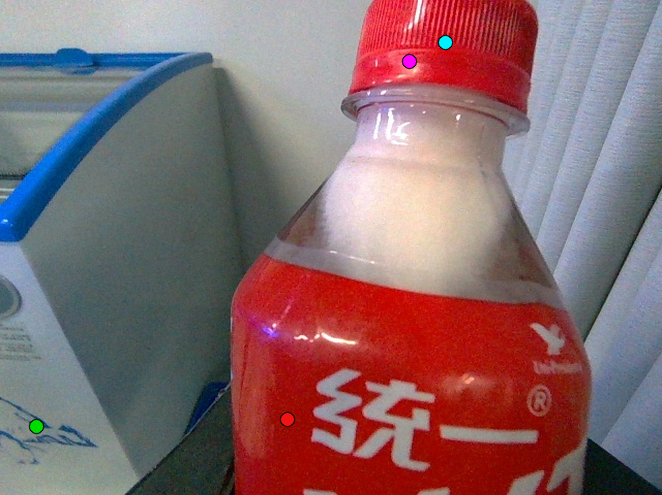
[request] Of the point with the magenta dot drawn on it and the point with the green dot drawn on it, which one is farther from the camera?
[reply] point with the green dot drawn on it
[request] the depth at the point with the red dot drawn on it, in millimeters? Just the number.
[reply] 62
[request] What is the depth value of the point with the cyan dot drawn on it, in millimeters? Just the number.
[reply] 61
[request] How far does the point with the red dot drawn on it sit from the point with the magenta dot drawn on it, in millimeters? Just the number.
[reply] 58
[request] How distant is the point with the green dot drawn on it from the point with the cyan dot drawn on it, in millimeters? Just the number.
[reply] 571
